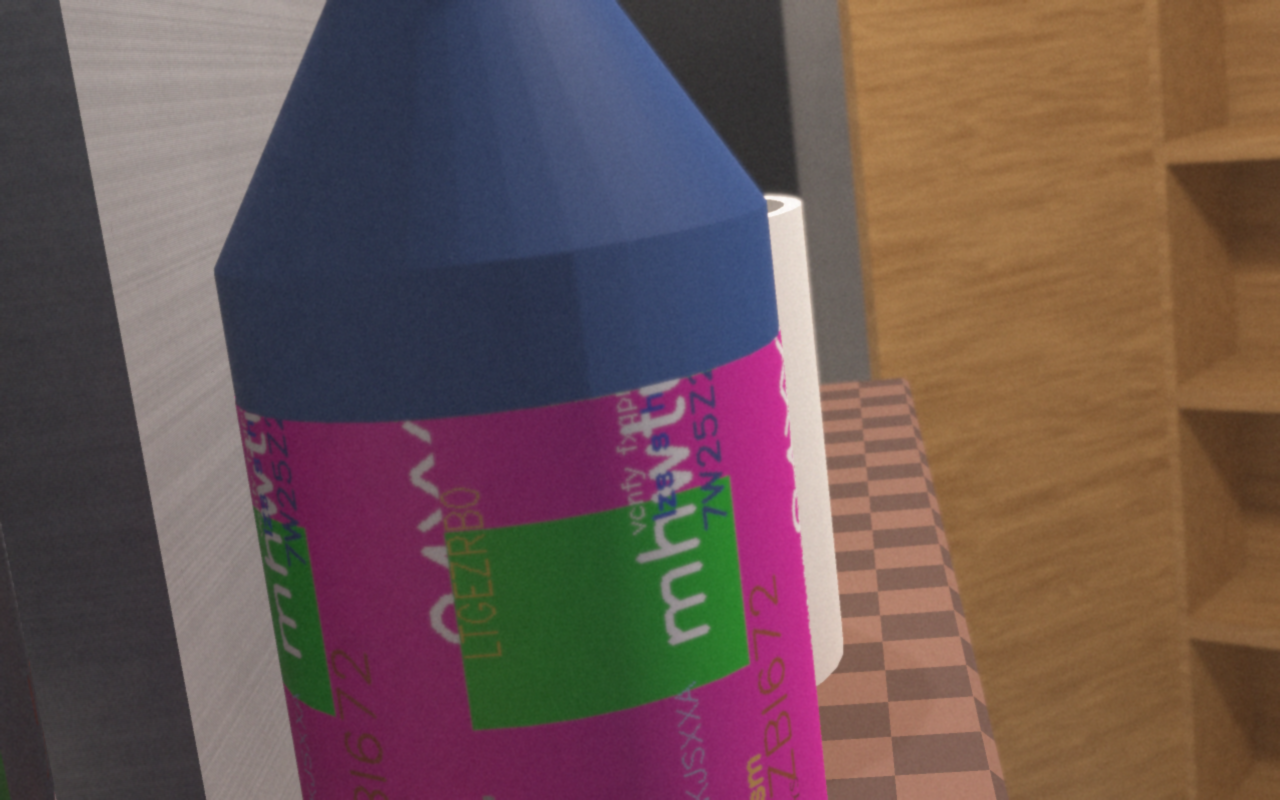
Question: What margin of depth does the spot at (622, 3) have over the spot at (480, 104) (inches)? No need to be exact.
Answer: 105in.

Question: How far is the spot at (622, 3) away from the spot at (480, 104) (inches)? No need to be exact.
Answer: 108in.

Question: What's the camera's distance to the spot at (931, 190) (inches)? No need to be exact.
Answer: 50in.

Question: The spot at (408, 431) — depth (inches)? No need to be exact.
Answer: 6in.

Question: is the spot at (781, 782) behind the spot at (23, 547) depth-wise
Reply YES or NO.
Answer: NO.

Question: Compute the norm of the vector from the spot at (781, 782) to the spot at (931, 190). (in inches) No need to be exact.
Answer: 45in.

